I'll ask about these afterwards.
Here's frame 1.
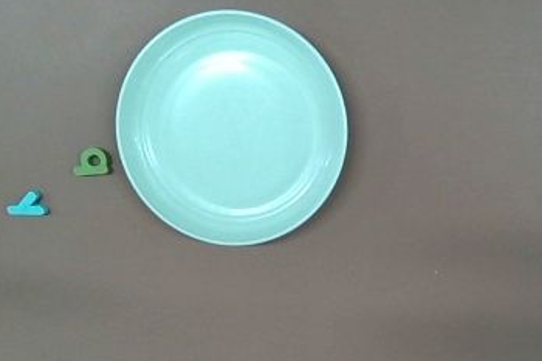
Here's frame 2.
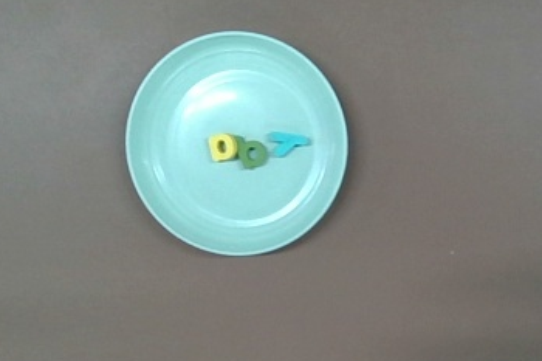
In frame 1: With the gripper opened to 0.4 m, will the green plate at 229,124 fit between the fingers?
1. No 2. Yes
2
